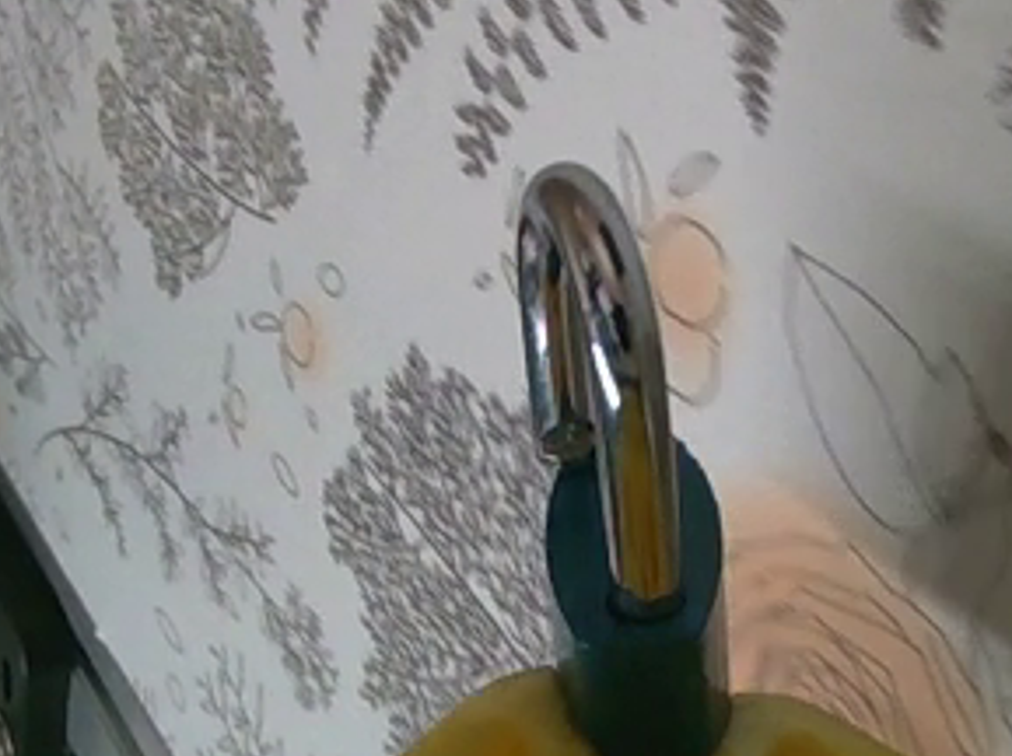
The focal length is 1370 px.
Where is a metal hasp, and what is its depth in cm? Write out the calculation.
Location: (635, 544)
Opposite edges: (549, 549), (719, 531)
Apparent size = sqrt((719 - 549)^2 + (549 - 531)^2) = 171 px
Physical size: about 1.1 cm
Distance = focal length * physical size / apparent size = 1370 * 1.1 / 171 = 8.8 cm
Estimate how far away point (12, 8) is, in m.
0.271
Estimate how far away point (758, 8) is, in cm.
11.8
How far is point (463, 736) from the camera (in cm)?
8.2
